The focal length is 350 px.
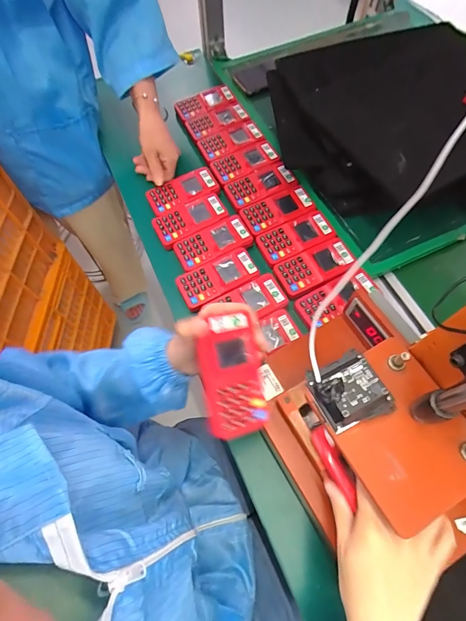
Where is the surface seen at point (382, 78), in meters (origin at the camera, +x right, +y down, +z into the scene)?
(0.242, -0.374, 0.563)

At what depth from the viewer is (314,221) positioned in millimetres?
571

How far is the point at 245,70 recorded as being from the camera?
2.378 ft

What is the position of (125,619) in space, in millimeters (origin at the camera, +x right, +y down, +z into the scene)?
(-66, 190, 214)

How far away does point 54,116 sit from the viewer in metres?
0.605

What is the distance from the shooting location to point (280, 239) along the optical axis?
1.846ft

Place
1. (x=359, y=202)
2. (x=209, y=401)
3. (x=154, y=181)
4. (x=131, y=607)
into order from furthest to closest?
(x=154, y=181), (x=359, y=202), (x=209, y=401), (x=131, y=607)

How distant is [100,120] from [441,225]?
604 mm

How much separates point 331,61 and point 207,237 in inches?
14.53

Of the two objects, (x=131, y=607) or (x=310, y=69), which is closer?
(x=131, y=607)

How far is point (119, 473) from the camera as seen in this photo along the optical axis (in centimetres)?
29.1

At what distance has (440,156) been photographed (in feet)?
1.075

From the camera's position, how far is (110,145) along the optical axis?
0.646 meters

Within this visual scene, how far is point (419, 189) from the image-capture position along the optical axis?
1.146 feet

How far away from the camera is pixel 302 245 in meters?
0.553

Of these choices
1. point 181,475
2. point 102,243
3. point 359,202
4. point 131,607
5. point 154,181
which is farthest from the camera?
point 102,243

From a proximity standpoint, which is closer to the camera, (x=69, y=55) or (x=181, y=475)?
(x=181, y=475)

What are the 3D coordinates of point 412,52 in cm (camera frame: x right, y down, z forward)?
(29.8, -42.7, 57.8)

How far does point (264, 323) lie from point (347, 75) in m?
0.435

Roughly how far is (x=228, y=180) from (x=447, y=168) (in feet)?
1.092

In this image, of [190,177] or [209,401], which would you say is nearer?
[209,401]

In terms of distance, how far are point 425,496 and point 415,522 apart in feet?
0.072

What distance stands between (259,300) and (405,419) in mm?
264
